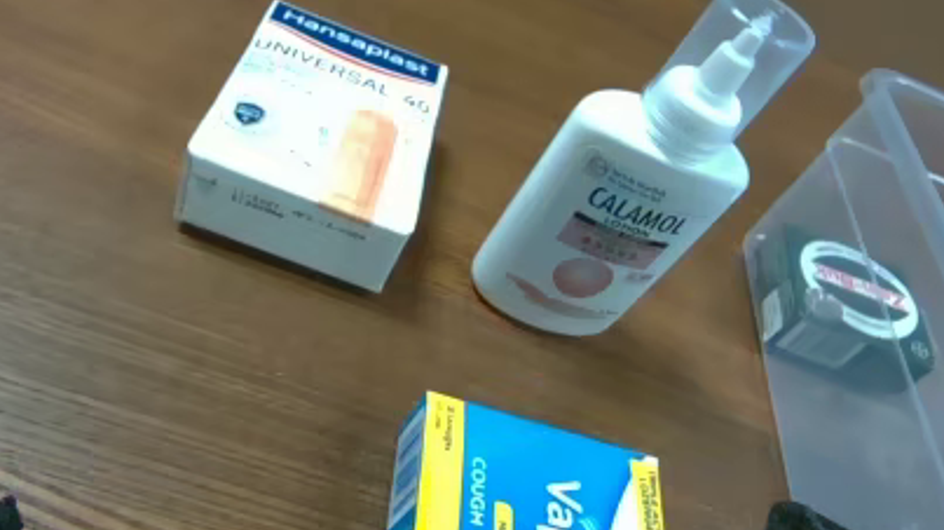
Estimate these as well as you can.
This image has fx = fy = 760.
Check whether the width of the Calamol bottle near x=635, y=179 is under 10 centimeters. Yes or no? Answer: yes
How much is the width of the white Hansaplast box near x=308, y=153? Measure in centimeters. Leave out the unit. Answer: 7.8
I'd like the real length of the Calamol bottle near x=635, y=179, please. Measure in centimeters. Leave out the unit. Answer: 14.0
